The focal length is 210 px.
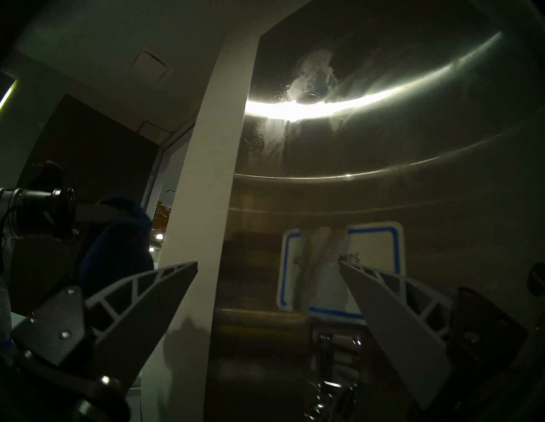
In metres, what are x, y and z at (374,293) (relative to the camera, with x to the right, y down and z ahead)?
(0.041, 0.033, 0.077)

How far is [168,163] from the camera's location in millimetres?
1924

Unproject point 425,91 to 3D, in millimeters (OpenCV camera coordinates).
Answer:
(111, -84, 125)

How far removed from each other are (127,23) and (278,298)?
6.178 ft

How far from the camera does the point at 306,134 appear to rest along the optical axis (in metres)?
0.189

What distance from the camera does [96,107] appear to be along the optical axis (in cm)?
148.7

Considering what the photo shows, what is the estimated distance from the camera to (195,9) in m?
1.033

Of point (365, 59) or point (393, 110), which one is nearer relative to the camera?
point (393, 110)

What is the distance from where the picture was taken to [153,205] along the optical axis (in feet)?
5.751

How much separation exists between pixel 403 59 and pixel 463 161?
0.107 meters

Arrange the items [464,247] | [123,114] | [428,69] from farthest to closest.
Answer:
[123,114]
[428,69]
[464,247]

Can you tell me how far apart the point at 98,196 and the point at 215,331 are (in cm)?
170.4

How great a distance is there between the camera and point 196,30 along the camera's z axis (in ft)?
3.808

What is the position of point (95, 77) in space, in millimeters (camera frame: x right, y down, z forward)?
(-1467, -1112, 1404)

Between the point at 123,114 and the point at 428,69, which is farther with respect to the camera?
the point at 123,114

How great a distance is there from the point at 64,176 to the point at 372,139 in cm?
182.3

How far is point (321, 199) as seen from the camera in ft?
0.512

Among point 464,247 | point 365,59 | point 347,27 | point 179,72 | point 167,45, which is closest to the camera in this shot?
point 464,247

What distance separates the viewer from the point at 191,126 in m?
1.649

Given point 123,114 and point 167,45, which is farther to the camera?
point 123,114

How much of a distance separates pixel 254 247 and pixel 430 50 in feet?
0.730

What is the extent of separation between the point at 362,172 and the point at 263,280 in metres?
0.112

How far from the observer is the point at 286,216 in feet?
0.568
